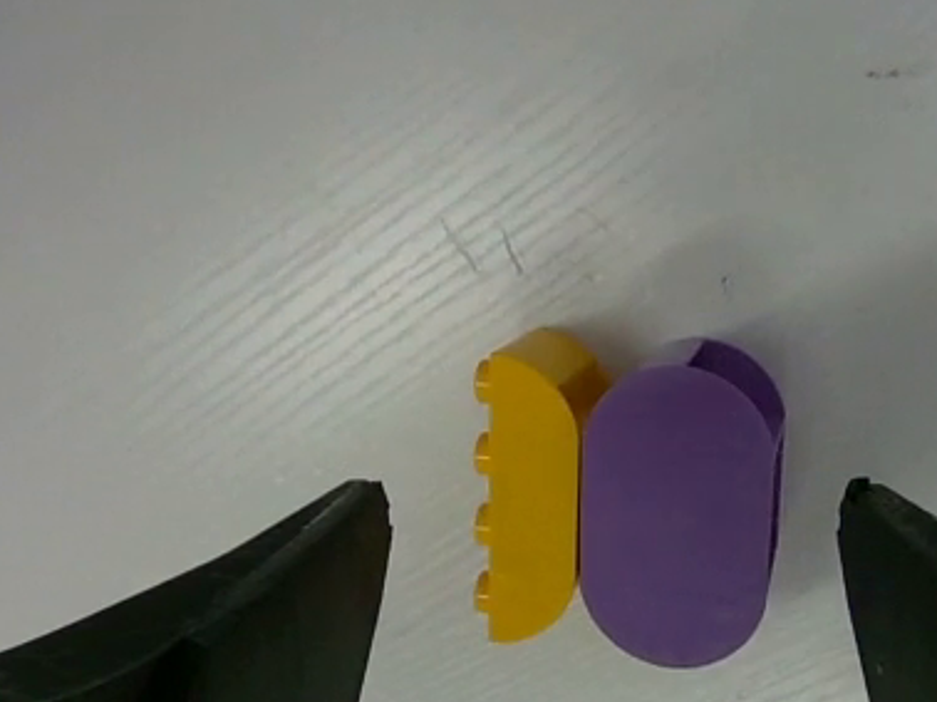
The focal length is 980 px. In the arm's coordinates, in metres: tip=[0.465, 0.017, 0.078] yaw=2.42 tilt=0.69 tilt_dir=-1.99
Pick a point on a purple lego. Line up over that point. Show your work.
Purple lego: at (680, 489)
Going straight down, the gripper lands at: (664, 433)
Gap right in the picture: about 0.004 m
Gap up in the picture: about -0.012 m
Picture right, in the arm's axes = (cos(yaw), sin(yaw)) = (cos(2.42), sin(2.42)) = (-0.751, 0.661)
Picture up, in the arm's axes = (-sin(yaw), cos(yaw)) = (-0.661, -0.751)
Move = gap right * picture right + gap up * picture up = 0.004 * (-0.751, 0.661) + (-0.012) * (-0.661, -0.751) = (0.005, 0.012) m
Target = tip + move = (0.465, 0.017) + (0.005, 0.012) = (0.470, 0.029) m
Distance to move = sqrt(0.005^2 + 0.012^2) = 0.013 m
Lined up before moving (within 0.02 m)? 0.013 < 0.02, so yes
